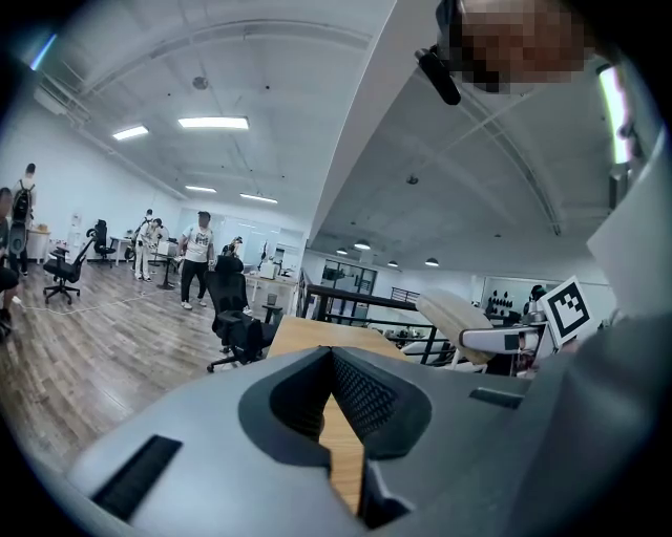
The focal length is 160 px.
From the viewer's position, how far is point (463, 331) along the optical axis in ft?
0.555

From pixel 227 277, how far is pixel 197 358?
36.13 inches

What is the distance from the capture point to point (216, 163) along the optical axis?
3462 millimetres

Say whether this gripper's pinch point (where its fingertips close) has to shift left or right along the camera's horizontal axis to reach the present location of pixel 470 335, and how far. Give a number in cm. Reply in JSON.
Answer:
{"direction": "right", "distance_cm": 16.9}

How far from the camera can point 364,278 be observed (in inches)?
228.86

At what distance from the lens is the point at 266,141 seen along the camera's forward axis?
2764mm

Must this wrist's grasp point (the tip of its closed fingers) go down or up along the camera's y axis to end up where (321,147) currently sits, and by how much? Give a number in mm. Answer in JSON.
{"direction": "up", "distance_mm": 2602}

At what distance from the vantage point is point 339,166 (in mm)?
1357

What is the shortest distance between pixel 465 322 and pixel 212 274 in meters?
1.787

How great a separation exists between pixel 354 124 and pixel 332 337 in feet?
4.709

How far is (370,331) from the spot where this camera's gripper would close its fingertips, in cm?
126.9

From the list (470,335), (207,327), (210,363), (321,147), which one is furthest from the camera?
(321,147)

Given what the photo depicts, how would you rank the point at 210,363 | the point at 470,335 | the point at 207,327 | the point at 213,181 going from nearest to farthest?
the point at 470,335
the point at 210,363
the point at 207,327
the point at 213,181

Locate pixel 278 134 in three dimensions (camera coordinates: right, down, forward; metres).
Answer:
(-1.123, -2.720, 2.577)

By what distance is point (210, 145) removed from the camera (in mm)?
2699

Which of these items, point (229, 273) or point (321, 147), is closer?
point (229, 273)

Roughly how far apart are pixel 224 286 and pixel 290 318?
0.851 meters

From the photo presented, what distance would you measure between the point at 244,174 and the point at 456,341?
580.4 centimetres

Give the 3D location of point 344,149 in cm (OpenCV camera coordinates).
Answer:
(9.2, -96.3, 111.2)

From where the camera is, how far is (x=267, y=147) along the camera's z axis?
2.970 m

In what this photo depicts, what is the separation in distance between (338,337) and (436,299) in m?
0.892

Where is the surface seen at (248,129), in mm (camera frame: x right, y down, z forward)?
(-1742, -2820, 2374)

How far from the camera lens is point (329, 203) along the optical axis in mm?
2335

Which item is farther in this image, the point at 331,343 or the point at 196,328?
the point at 196,328

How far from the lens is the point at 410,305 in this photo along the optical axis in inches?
60.90

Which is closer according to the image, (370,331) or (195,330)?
(370,331)

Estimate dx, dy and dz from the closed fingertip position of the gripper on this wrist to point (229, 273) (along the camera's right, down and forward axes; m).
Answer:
(-1.129, 0.013, 1.411)
